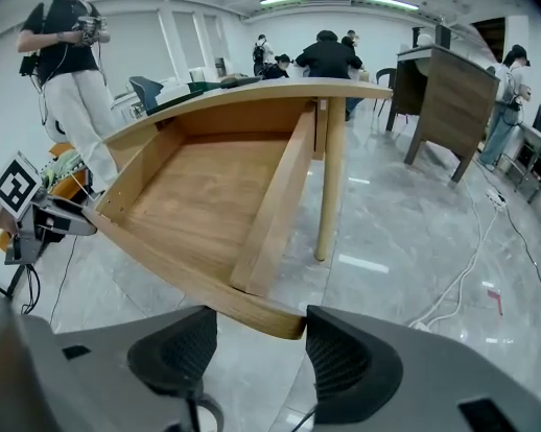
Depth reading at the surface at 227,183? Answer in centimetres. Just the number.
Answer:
24.6
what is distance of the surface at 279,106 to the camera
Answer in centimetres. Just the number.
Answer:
25.1
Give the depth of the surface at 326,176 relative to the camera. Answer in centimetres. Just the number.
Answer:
31.3
